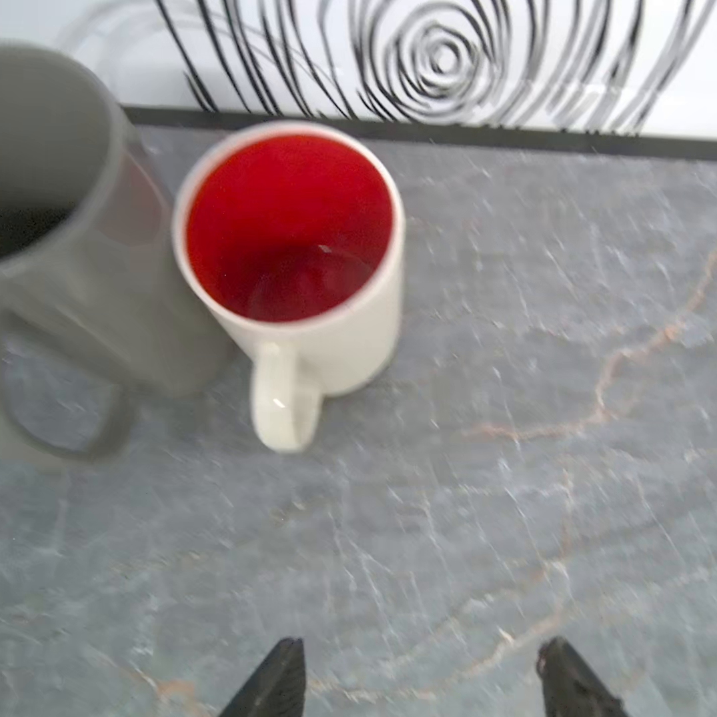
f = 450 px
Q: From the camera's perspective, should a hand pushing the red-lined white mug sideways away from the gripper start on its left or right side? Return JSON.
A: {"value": "right"}
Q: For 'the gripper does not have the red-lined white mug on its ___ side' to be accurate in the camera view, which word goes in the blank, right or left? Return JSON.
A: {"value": "right"}
